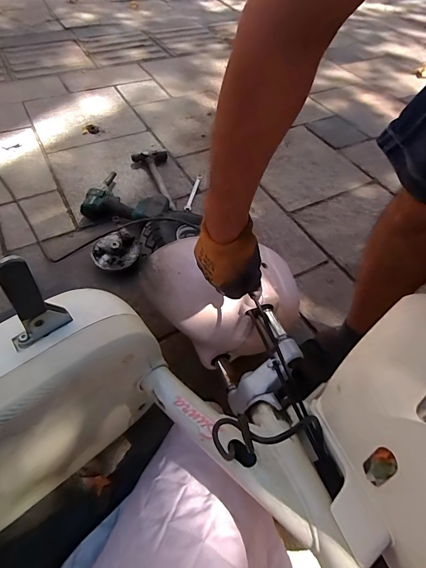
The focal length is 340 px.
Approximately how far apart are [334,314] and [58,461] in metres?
0.66

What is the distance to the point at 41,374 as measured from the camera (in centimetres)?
41.9

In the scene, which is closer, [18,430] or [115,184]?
[18,430]

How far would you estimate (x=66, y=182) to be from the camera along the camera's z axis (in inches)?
41.55

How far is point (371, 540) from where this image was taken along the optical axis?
413 mm

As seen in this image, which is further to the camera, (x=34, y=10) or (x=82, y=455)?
(x=34, y=10)

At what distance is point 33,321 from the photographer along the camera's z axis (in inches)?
17.17

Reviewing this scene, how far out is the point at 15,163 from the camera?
108.6 cm

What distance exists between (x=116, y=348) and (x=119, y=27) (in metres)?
2.14

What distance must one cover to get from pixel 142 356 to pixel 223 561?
274 millimetres

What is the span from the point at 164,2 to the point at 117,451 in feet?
9.15

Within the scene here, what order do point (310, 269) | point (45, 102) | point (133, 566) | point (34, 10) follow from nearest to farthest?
point (133, 566) < point (310, 269) < point (45, 102) < point (34, 10)

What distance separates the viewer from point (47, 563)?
1.854 feet

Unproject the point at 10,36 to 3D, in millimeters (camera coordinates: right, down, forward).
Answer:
(-1150, -1412, 1694)

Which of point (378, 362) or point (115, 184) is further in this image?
point (115, 184)

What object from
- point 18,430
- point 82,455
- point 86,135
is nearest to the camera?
point 18,430

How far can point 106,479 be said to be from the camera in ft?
2.08

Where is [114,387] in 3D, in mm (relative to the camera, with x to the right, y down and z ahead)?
(-153, 155, 525)

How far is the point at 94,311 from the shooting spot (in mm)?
499

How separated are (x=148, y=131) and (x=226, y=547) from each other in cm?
126.1

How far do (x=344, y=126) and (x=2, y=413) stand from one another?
5.576 feet

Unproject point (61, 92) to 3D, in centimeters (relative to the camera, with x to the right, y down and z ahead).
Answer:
(-67.5, -86.1, 137.6)

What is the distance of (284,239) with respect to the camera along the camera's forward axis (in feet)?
3.50
